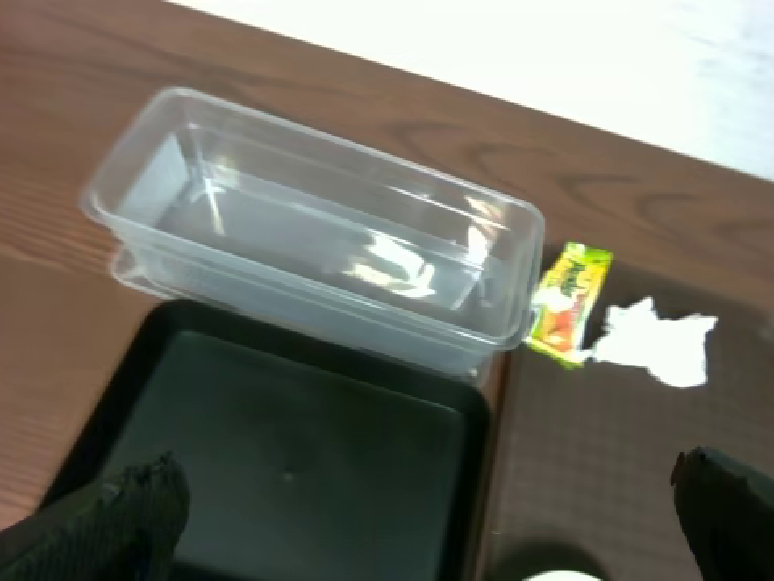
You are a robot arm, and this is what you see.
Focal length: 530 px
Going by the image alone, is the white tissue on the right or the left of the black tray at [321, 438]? right
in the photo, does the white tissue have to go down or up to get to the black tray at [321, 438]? down
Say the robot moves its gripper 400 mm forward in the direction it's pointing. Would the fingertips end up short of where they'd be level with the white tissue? No.
